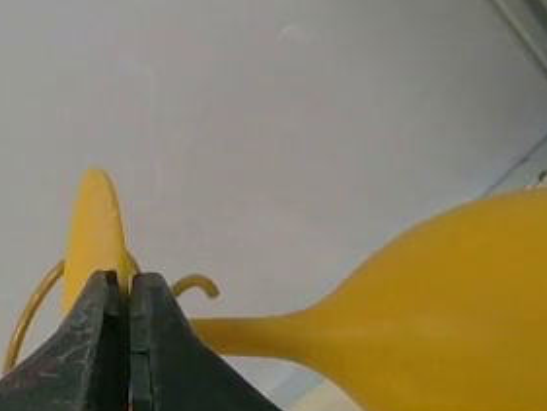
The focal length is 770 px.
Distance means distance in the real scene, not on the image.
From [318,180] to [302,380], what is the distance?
17.7 centimetres

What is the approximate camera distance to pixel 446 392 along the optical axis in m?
0.17

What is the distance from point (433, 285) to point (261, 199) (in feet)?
1.13

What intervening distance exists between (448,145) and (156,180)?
0.699ft

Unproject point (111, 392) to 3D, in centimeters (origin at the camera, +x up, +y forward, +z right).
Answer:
(-2.2, 8.9, -1.9)

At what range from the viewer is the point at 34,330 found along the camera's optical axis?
1.680 feet

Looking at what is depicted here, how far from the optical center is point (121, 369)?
0.10 m

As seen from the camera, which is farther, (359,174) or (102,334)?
(359,174)

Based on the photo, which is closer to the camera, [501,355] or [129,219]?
[501,355]

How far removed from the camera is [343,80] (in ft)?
1.63

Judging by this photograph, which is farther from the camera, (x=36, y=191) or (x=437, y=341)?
(x=36, y=191)

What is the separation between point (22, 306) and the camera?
49.4 cm

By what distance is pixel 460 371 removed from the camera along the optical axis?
0.17m

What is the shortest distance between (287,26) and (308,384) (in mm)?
292

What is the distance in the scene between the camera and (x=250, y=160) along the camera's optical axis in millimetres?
503

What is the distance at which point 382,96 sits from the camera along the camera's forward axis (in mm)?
516

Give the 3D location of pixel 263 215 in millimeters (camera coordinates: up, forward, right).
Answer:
(-7, 533, -8)

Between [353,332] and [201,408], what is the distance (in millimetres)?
101

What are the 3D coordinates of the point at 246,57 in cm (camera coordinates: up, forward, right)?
(8.8, 45.9, -1.7)

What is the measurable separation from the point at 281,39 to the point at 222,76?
0.135 feet

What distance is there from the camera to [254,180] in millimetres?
513

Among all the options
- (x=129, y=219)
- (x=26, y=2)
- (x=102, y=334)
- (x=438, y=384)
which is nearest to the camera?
(x=102, y=334)

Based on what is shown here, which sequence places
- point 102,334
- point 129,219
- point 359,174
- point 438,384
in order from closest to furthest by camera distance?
point 102,334, point 438,384, point 129,219, point 359,174
